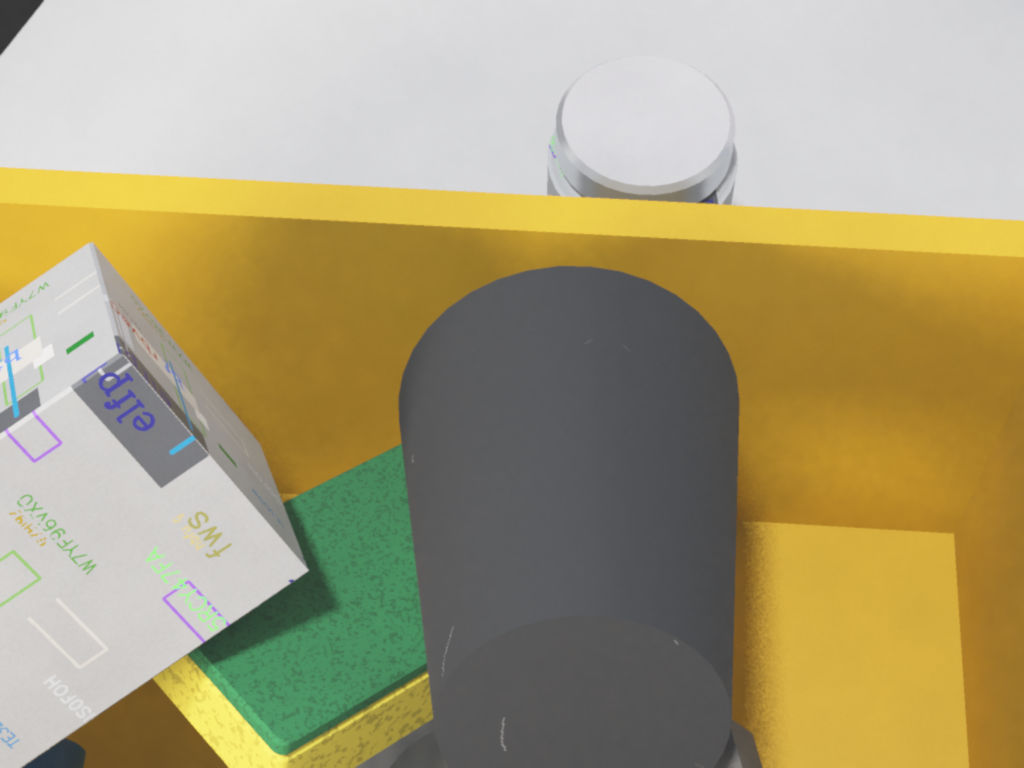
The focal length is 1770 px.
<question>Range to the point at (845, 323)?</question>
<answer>20.4 inches, roughly.</answer>
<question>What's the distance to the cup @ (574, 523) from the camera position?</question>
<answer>Looks like 14.9 inches.</answer>
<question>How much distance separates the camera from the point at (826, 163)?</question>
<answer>28.2 inches from the camera.</answer>
